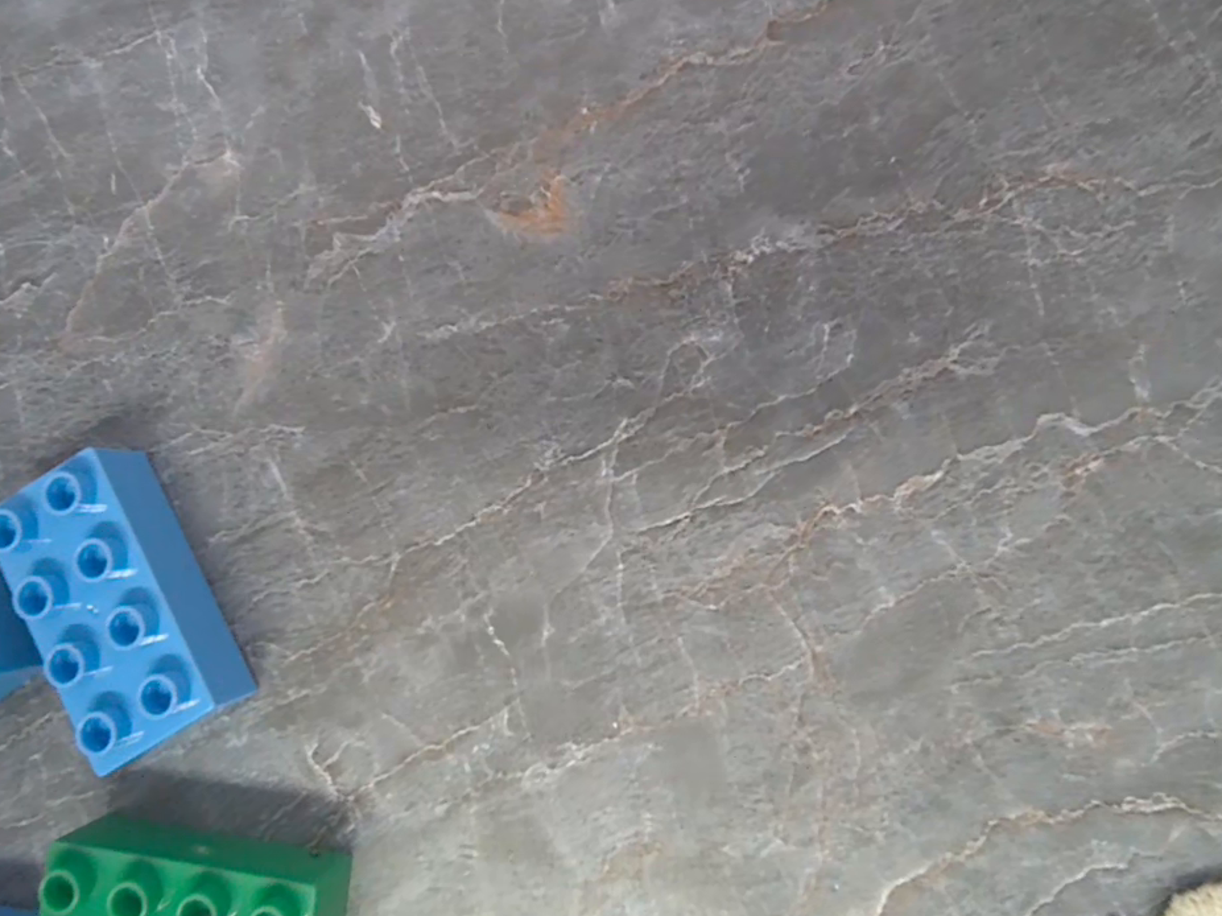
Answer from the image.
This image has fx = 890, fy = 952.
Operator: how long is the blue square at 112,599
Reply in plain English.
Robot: The object referred to as the blue square at 112,599 is roughly 6.3 centimeters long.
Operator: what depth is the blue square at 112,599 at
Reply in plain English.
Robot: Looking through the camera, the blue square at 112,599 is about 20.3 centimeters away.
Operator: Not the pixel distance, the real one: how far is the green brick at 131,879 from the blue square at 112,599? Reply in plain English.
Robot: Taking depth into account, the green brick at 131,879 and the blue square at 112,599 are 5.8 centimeters apart.
